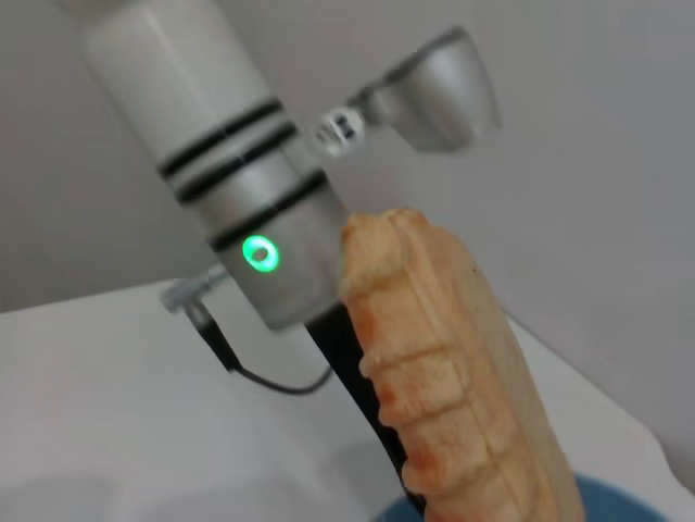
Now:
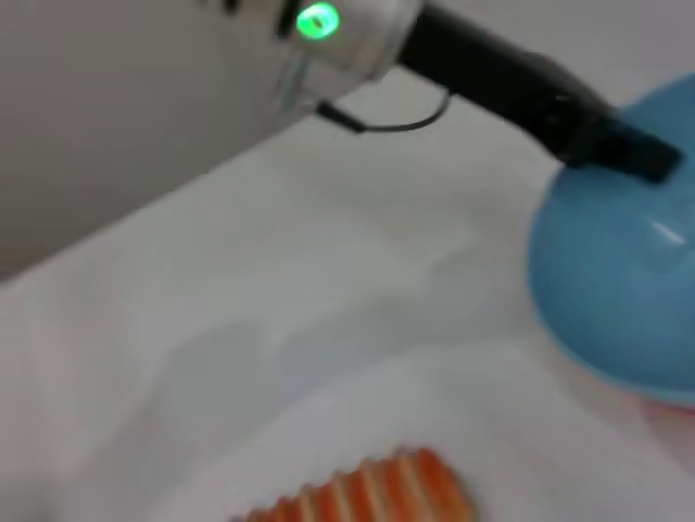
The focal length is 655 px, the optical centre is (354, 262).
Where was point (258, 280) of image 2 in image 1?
[175, 420]
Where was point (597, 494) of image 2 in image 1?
out of view
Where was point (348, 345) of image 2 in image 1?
out of view
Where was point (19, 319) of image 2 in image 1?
out of view
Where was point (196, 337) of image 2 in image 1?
[82, 468]
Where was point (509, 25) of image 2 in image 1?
[506, 249]
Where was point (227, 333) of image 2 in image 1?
[120, 476]
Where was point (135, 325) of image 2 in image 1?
[18, 427]
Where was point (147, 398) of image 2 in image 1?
out of view
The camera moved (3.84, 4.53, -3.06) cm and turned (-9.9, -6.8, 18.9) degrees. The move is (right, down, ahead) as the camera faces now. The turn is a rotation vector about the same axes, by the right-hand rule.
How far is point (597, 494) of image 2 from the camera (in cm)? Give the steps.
Same point in image 1: out of view, so can't triangulate
Estimated depth ≈ 33.2 cm
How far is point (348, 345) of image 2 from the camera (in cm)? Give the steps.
Same point in image 1: out of view, so can't triangulate
Estimated depth ≈ 46.8 cm
